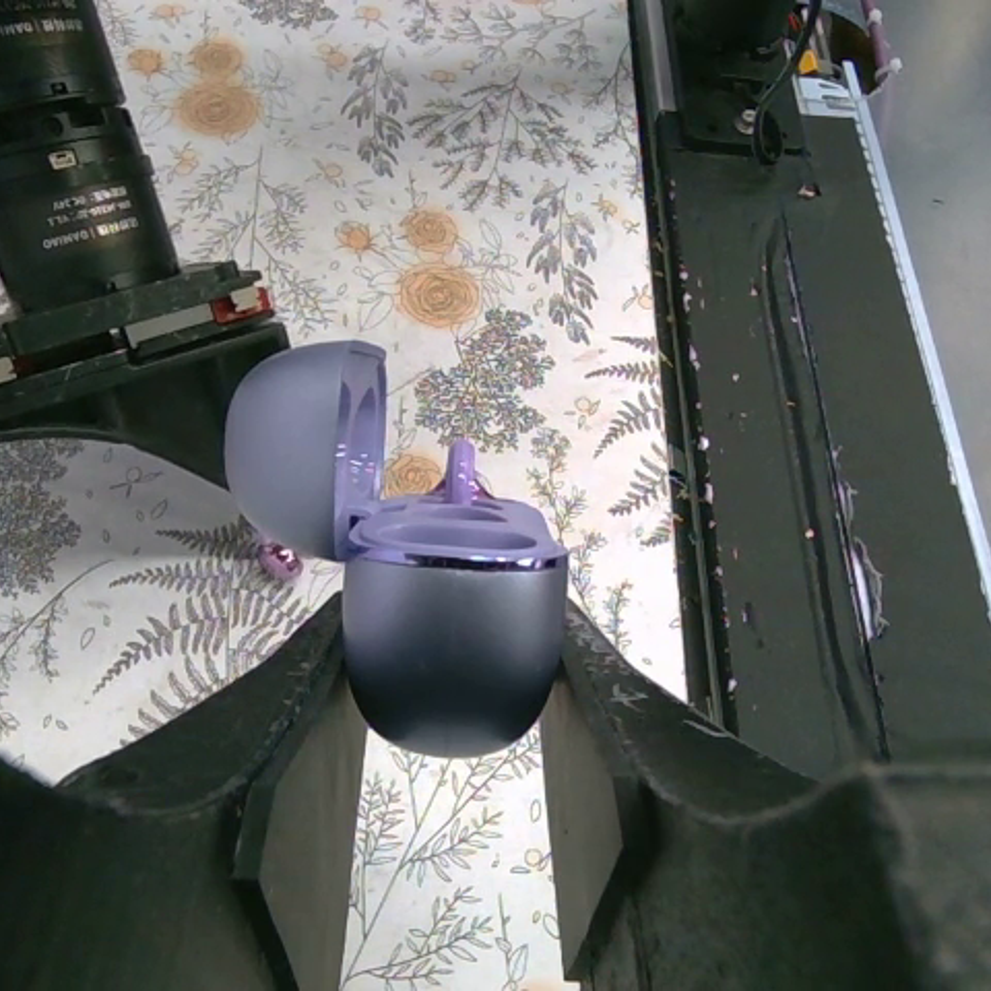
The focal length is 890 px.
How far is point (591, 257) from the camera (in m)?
0.457
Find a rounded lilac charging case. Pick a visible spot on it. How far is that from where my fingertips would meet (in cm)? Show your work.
Where the fingertips would meet: pixel (453, 616), depth ≈ 14.9 cm
Rounded lilac charging case: pixel (453, 556), depth ≈ 9.7 cm
Ahead = object depth - fingertip depth = 9.7 - 14.9 = -5.2 cm
Right of the fingertips ≈ 0.1 cm
Down from the fingertips ≈ -1.3 cm
Straight-line distance = √(ahead² + right² + down²) = √((-5.2)² + 0.1² + (-1.3)²) = 5.4 cm
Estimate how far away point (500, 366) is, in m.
0.420
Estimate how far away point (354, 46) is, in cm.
51.4
